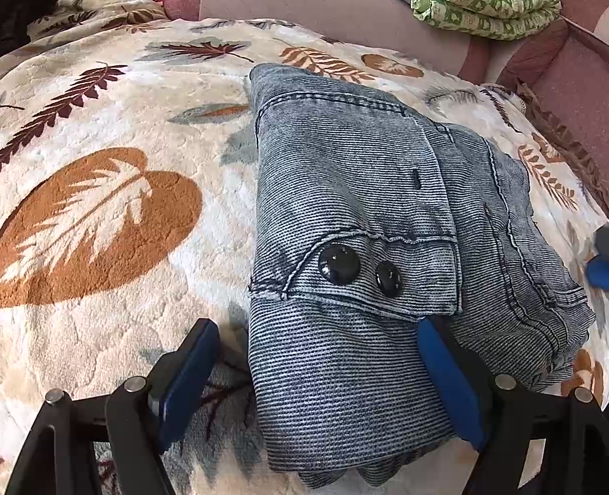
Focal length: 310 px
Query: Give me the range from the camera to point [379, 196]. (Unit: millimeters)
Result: 123 millimeters
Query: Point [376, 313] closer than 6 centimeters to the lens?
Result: no
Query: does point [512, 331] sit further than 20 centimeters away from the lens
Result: no
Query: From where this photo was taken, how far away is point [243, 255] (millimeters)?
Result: 149 millimeters
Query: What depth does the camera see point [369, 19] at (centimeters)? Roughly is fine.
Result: 50 centimeters
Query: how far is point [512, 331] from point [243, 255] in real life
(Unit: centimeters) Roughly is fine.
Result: 13 centimeters
